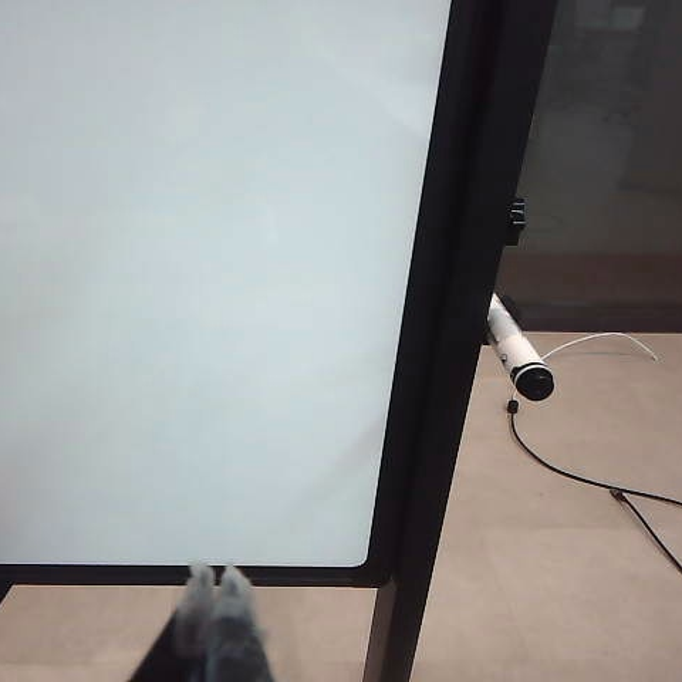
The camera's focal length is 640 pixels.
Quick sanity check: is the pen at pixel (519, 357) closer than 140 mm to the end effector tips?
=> no
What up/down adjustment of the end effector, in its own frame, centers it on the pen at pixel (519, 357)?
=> down by 73 mm
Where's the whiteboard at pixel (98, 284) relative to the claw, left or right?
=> left
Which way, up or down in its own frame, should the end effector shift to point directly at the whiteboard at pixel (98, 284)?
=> down
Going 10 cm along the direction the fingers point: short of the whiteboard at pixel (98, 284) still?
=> yes
